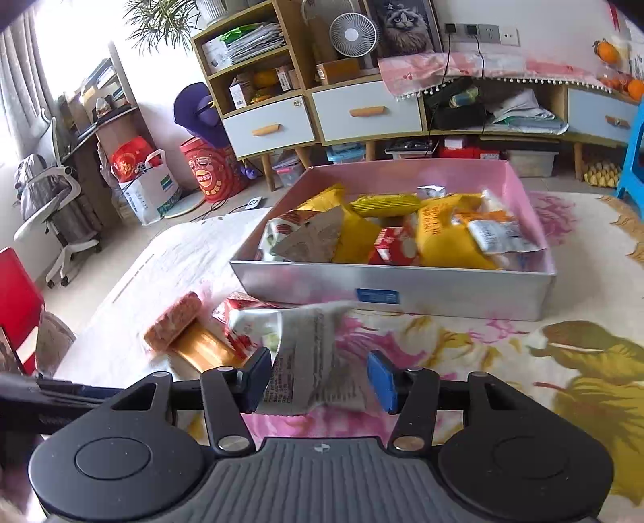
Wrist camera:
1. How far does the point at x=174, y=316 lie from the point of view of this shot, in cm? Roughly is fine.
about 25 centimeters
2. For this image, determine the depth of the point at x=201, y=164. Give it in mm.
about 1282 millimeters
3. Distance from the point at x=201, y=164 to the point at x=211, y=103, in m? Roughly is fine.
about 0.32 meters
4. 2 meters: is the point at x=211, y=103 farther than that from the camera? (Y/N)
N
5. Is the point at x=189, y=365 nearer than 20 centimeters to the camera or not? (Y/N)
N
